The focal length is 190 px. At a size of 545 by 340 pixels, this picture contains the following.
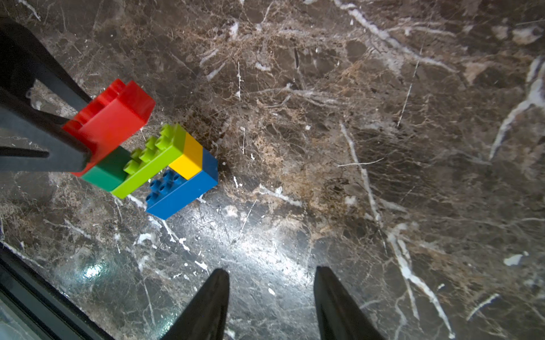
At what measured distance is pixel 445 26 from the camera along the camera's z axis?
5.73 inches

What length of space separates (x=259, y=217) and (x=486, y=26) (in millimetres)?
223

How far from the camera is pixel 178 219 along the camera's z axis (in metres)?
0.200

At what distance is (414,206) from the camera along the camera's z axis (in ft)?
0.492

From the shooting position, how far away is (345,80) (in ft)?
0.532

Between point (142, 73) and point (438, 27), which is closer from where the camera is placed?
point (438, 27)

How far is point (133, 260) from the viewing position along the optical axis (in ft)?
0.702

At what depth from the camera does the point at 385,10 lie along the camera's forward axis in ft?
0.510

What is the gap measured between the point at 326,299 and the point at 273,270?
10.8 cm

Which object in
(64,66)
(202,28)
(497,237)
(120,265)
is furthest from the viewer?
(64,66)

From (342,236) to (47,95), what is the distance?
38.7 centimetres

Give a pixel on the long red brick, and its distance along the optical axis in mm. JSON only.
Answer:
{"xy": [115, 118], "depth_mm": 115}

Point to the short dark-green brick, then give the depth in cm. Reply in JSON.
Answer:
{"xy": [106, 173], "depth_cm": 13.1}

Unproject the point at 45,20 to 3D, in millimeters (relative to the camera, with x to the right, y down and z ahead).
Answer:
(-294, -181, 248)

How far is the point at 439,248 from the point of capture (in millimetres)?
146

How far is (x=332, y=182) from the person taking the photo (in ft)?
0.540

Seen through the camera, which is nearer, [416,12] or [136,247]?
[416,12]

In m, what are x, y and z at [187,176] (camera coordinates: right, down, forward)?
(-0.066, 0.005, 0.150)

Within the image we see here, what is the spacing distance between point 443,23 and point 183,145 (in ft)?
0.712
